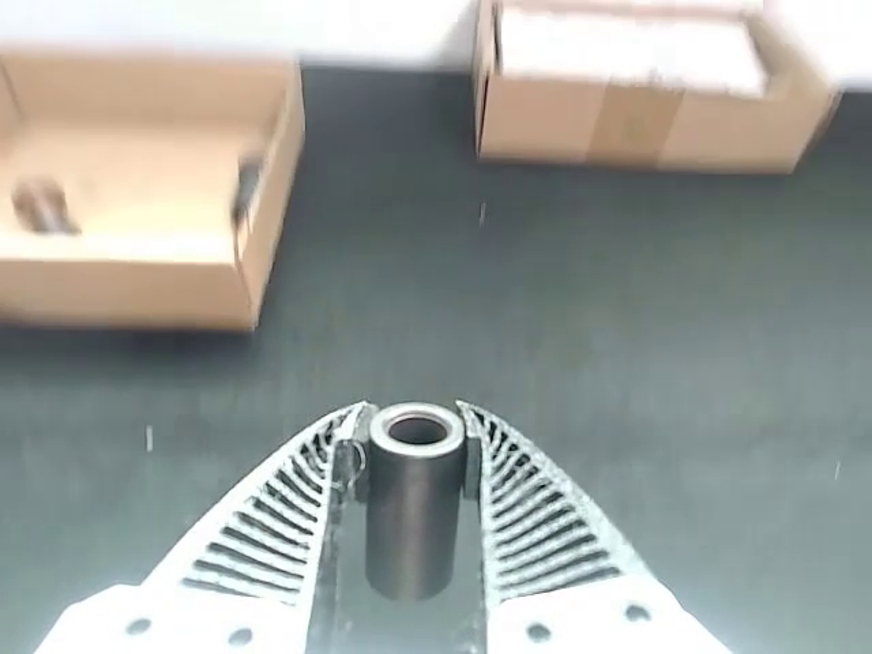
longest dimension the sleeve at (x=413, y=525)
approximately 4.2 cm

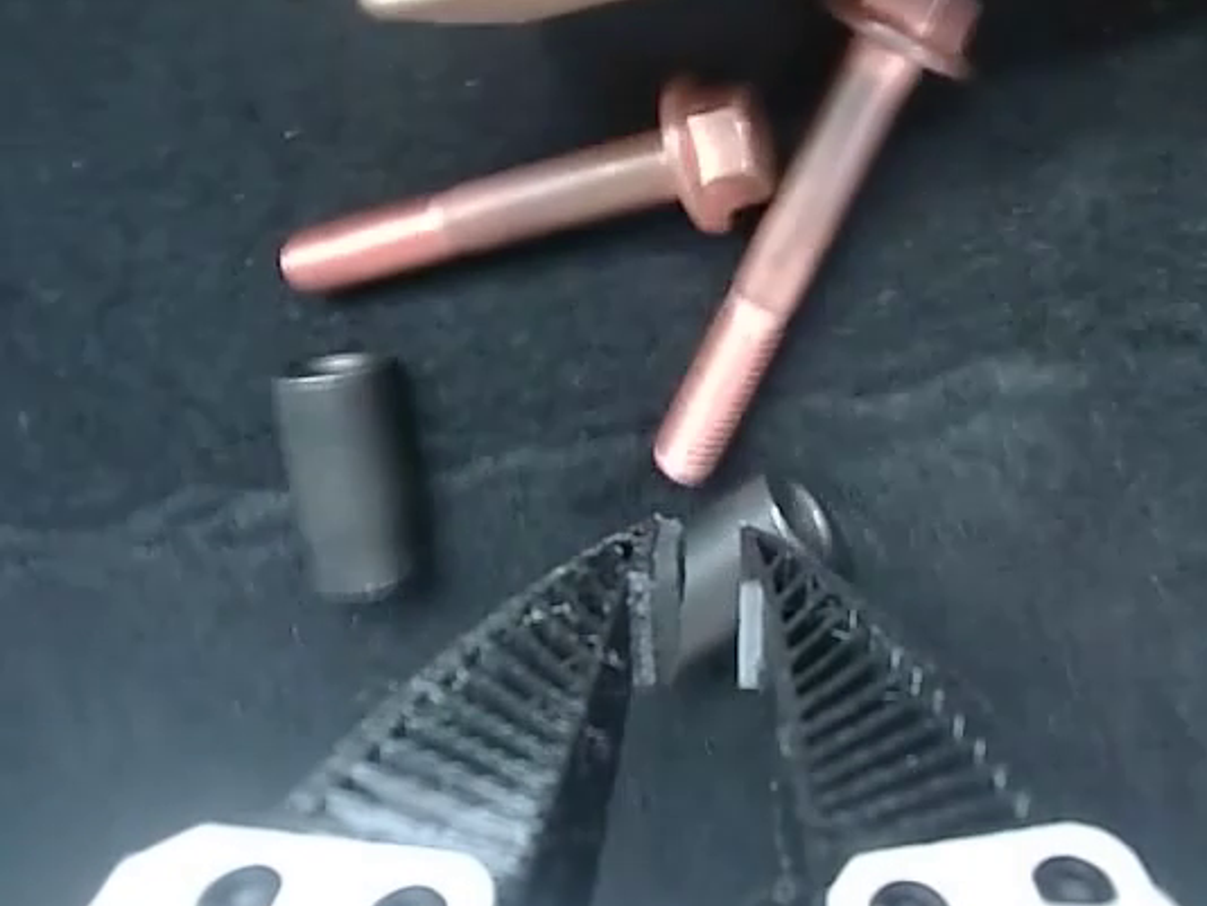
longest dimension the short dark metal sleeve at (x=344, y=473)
approximately 3.9 cm

